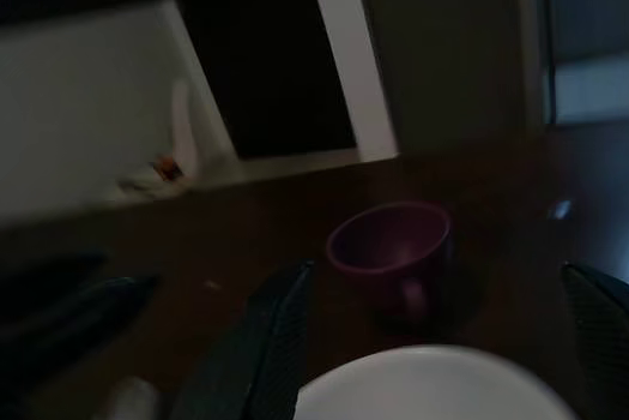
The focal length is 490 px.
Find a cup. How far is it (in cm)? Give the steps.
Location: (389, 250)
Edge pixels: (327, 240), (445, 269)
Span in pixels = √((445 − 327)² + (269 − 240)²) = 122 px
Physical span ≈ 8.8 cm
Depth = focal length × physical span / span in pixels = 490 × 8.8 / 122 = 35.3 cm
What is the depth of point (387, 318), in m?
0.361
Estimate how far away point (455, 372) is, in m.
0.275
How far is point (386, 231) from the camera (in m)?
0.383
